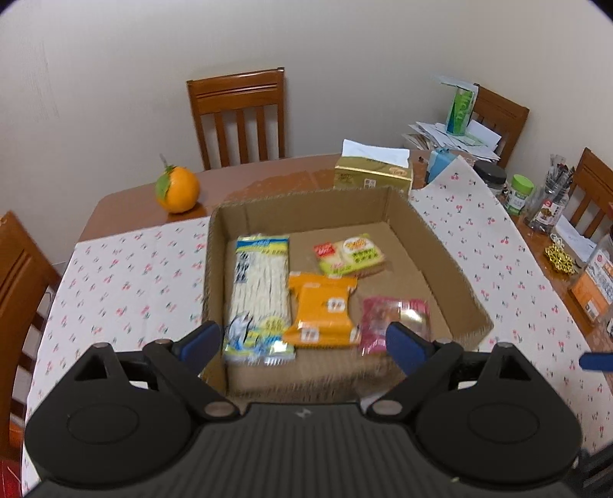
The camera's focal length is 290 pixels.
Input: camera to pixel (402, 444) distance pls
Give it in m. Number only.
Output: 0.047
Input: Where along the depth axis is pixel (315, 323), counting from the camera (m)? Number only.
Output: 0.256
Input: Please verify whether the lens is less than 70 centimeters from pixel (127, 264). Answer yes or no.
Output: yes
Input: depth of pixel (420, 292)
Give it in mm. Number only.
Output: 320
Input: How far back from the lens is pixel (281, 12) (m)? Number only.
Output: 0.812
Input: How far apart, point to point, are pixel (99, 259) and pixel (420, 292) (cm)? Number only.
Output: 48.5
